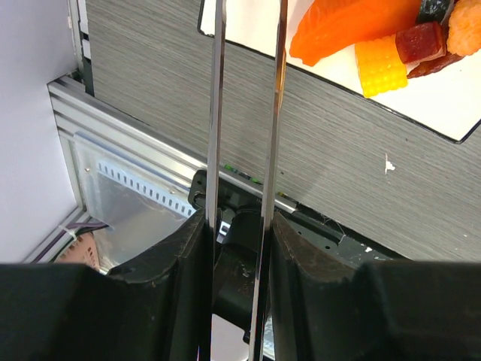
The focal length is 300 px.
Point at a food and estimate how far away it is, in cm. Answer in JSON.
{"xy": [383, 73], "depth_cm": 17.9}
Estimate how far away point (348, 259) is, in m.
0.382
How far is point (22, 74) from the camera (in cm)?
32.7
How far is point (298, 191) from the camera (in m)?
0.335
